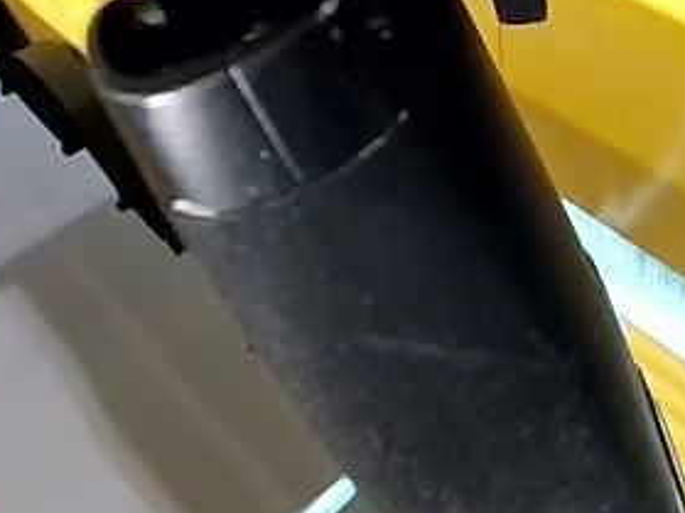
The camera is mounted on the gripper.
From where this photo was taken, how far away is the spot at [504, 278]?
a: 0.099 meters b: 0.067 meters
b
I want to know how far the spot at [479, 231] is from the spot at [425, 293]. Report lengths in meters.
0.007 meters
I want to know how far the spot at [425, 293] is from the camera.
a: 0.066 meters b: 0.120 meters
a
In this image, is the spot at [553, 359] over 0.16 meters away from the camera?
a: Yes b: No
b
